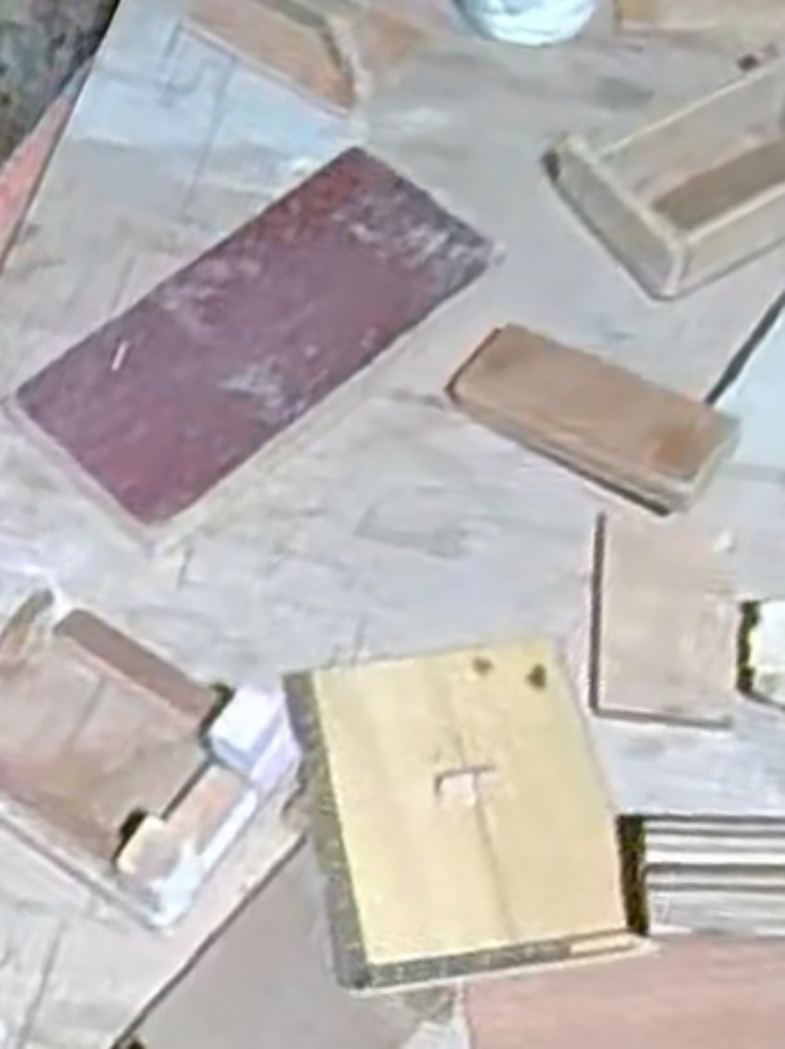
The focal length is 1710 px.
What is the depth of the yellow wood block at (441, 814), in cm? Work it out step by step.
Edges: (437, 651), (491, 972)
Physical size ≈ 11.1 cm
Size in the image = √((491 − 437)² + (972 − 651)²) = 326 px
Distance = focal length × physical size ÷ size in the image = 1710 × 11.1 ÷ 326 = 58.2 cm
